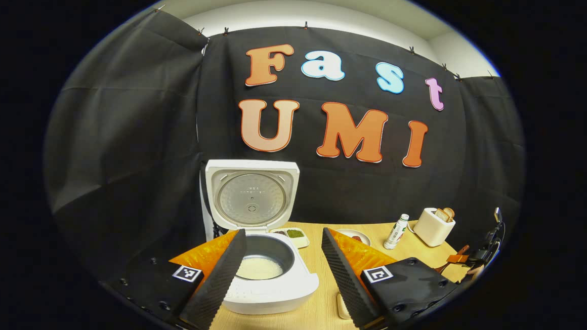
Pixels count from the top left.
The depth of the spot at pixel (174, 206) is 26.5 inches.
The distance from the camera to the spot at pixel (372, 221) is 35.2 inches.
The spot at pixel (214, 54) sits 29.1 inches from the camera.
